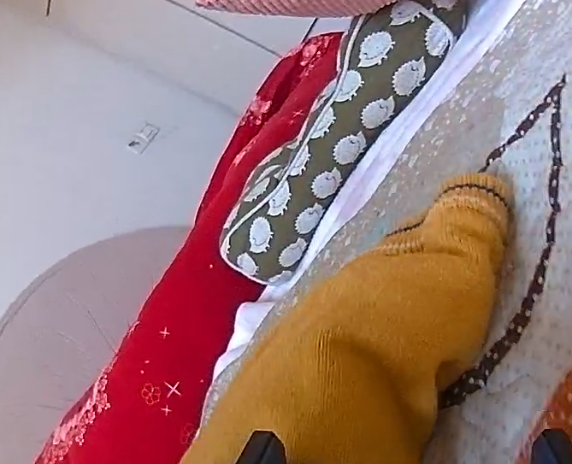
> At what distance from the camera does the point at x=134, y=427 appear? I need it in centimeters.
78.1
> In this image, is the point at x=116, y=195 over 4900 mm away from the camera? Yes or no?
no
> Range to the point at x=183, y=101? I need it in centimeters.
252.9
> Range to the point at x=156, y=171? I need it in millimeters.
2244
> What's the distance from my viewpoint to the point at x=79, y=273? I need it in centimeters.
183.4
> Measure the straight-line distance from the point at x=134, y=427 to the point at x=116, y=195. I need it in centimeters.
146.7
